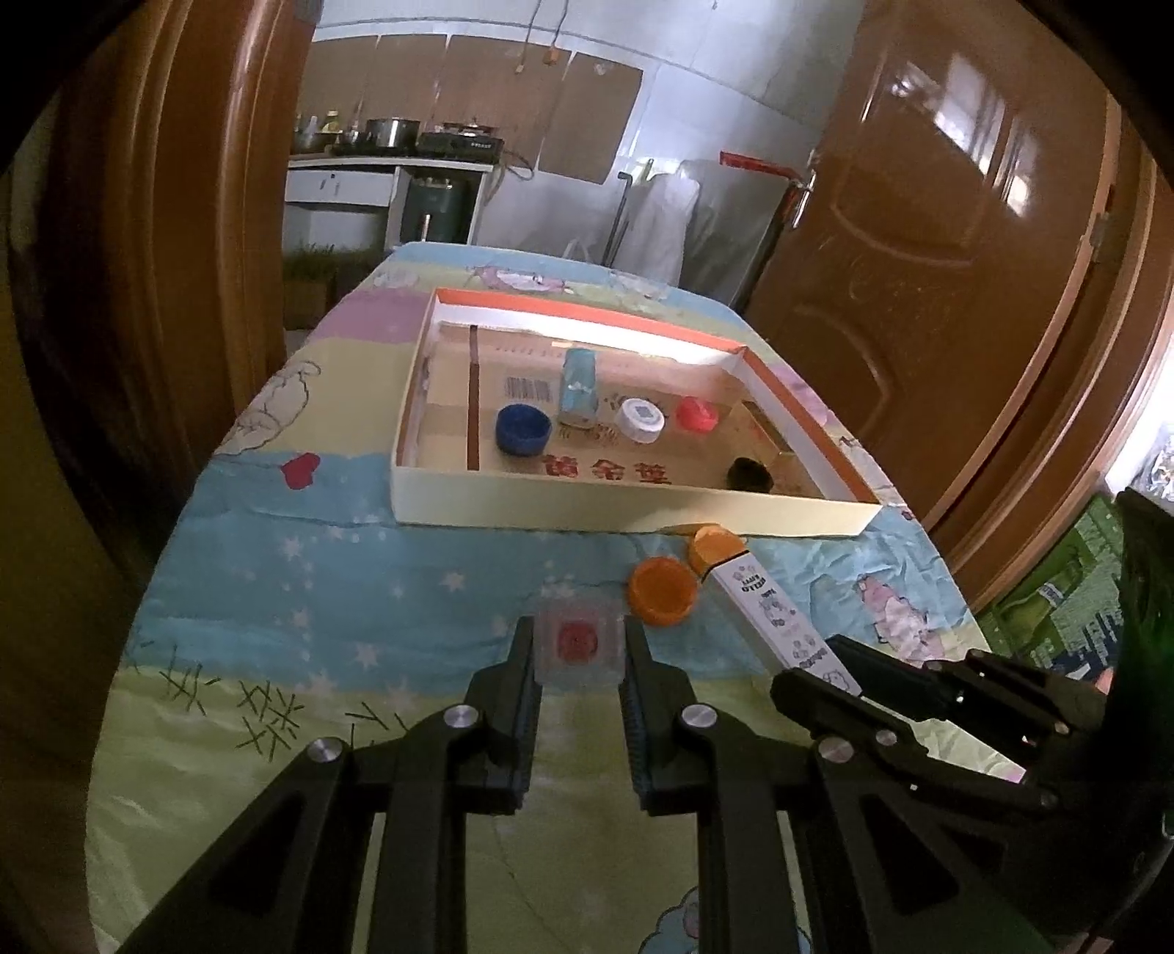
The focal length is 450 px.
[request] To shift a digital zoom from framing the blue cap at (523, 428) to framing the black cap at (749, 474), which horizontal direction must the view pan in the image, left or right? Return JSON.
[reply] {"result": "right"}
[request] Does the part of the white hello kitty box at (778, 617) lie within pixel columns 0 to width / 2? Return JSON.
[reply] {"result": "no"}
